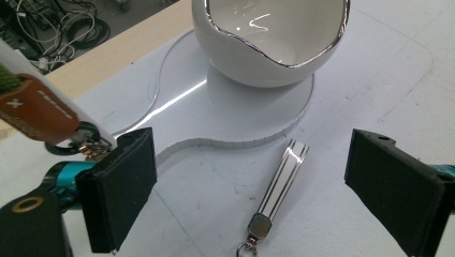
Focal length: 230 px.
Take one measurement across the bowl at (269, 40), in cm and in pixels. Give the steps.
True size ≈ 11.4 cm
Edge pixels: (200, 43), (337, 43)
Size in the image = 337 - 200 = 137 px
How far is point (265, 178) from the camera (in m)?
0.212
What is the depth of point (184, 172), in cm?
21.7
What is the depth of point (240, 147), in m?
0.222
